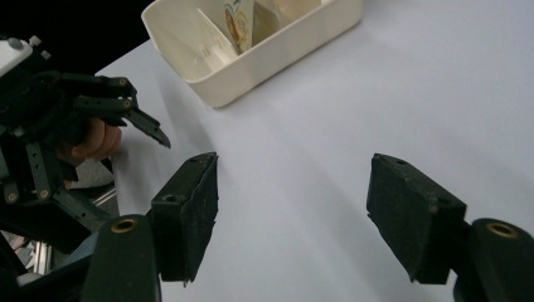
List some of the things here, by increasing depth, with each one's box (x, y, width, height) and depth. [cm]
1. white printed packet: [224, 0, 30, 54], 28.1 cm
2. cream plastic bin: [141, 0, 222, 107], 37.3 cm

